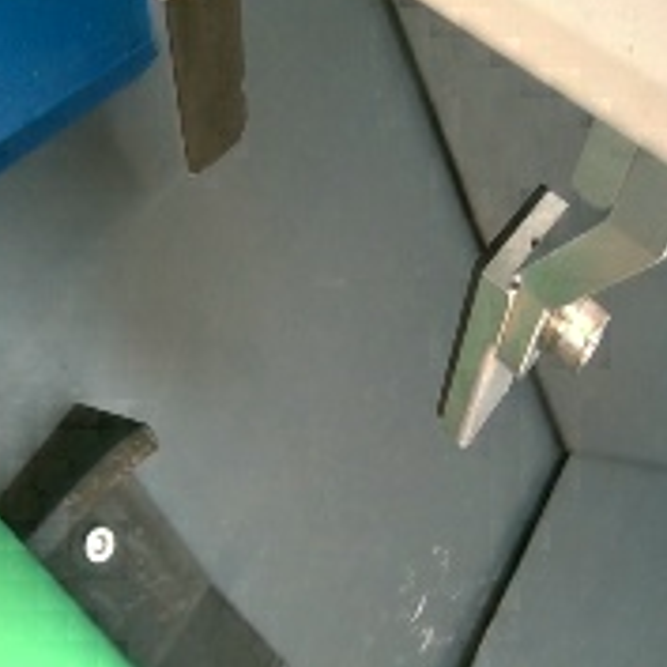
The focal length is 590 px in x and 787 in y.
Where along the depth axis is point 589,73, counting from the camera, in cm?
7.9

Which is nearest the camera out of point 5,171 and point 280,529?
point 5,171

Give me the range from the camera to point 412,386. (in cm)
31.4

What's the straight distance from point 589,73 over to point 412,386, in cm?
24.0

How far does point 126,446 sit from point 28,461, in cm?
7.3

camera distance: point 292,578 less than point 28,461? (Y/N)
N.

